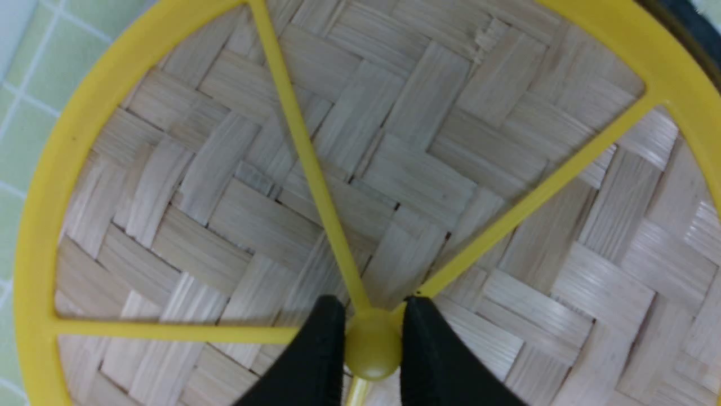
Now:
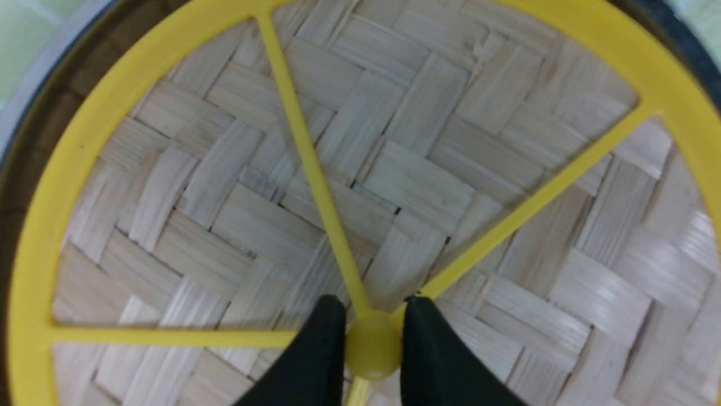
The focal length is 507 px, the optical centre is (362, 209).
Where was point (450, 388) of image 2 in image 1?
on the gripper
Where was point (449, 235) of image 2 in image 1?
[450, 231]
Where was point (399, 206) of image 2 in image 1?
[398, 202]
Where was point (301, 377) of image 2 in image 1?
on the gripper
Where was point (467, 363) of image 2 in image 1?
on the gripper
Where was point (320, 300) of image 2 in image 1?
on the gripper
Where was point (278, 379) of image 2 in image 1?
on the gripper
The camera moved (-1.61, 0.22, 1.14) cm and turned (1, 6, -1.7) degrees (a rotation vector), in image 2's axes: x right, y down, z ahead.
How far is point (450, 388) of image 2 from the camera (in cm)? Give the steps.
In image 1: it moves with the camera, so can't triangulate
Estimated depth ≈ 7.8 cm
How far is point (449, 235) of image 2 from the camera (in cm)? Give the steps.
In image 1: (450, 231)
Lens distortion: small
Without the rotation = (450, 231) rotated by (-1, -6, 1.7) degrees = (395, 241)
Disparity in x = 395 - 449 = -54 px
Pixels from centre = 395 - 362 = 33 px
Depth = (focal length * move right - pixels from centre * move ahead) / disparity = (507 * (-1.61) - 33 * 1.14) / (-54) = (-816.27 - 37.62) / (-54) = -853.89 / (-54) = 15.8 cm
